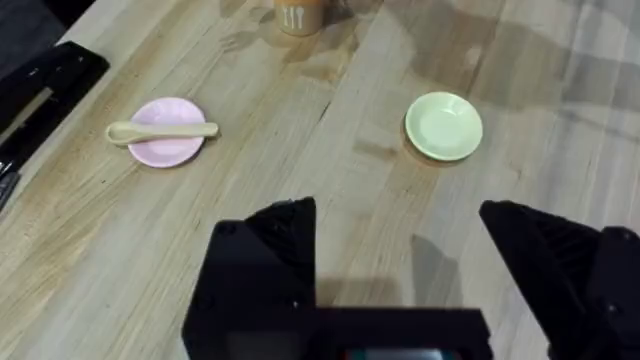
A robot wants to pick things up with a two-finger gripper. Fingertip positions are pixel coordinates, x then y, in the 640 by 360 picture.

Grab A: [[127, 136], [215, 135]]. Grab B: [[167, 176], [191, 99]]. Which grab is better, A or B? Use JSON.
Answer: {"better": "B", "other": "too_narrow"}

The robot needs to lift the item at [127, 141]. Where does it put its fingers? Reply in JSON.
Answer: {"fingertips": [[129, 159], [205, 110]]}

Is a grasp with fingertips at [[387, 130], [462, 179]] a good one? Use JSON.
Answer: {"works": false, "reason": "slips"}

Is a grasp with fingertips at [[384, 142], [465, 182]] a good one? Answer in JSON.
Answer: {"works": false, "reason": "slips"}

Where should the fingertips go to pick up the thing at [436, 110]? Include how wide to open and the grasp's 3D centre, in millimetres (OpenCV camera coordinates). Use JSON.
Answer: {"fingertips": [[404, 107], [479, 152]], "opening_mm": 90, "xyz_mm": [131, -57, 384]}

